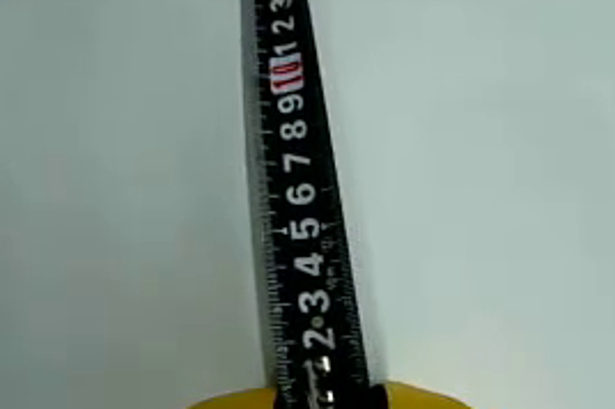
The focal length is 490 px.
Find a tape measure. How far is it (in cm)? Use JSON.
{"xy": [320, 375], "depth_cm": 11.2}
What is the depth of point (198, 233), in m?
0.145
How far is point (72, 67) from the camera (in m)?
0.172
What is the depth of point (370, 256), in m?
0.143
